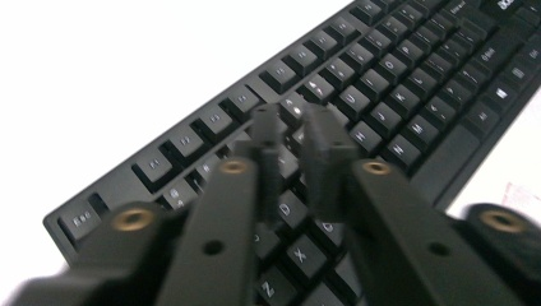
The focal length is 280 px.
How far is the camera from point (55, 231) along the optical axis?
120 mm

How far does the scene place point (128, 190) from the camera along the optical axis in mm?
130

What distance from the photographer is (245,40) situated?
199mm

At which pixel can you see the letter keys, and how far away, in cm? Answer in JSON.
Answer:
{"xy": [356, 106], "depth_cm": 15.3}

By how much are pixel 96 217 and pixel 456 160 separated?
179 mm

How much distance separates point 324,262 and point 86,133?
14.8cm

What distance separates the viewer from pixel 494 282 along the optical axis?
4.8 centimetres

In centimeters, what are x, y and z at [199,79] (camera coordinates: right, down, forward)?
(-4.6, -4.8, 18.0)

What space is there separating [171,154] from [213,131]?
0.078 feet

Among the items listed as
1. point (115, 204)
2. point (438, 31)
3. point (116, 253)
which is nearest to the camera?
point (116, 253)

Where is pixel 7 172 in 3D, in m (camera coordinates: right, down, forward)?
(-0.140, 0.010, 0.146)

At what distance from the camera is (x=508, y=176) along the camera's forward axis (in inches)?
6.45

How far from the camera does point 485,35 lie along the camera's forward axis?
185 millimetres

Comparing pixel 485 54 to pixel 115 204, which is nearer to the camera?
pixel 115 204

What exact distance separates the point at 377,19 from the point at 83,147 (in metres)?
0.201

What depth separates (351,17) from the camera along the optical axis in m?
0.185

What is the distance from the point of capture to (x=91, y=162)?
0.151m

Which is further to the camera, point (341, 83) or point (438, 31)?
point (438, 31)
